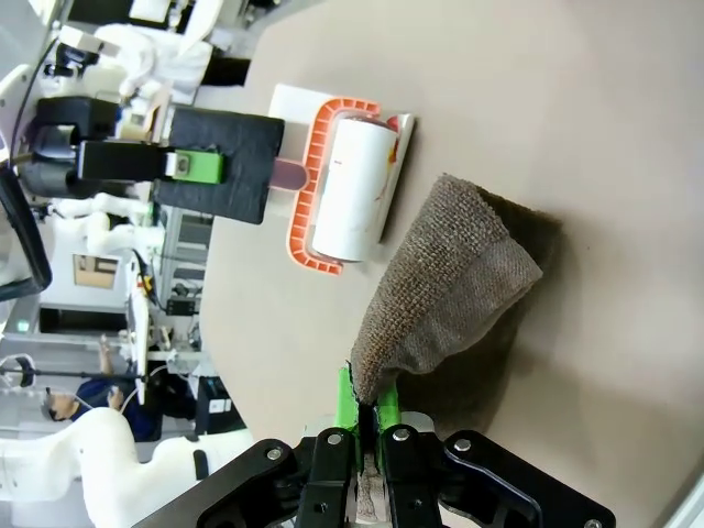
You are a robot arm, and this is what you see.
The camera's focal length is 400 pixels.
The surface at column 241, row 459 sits 9.6 cm from the camera.
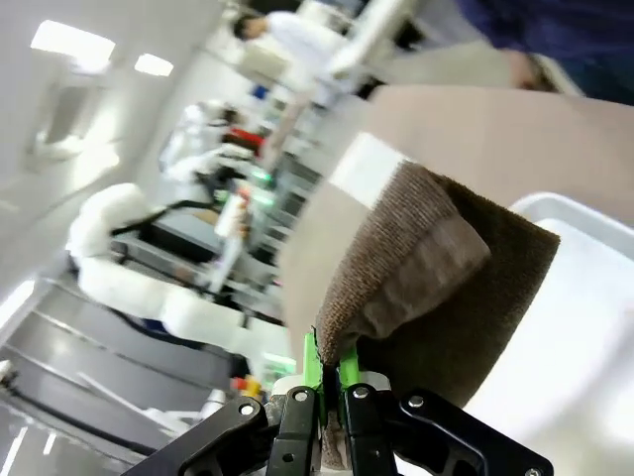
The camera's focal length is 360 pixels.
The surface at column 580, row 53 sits 30.7 cm from the camera.
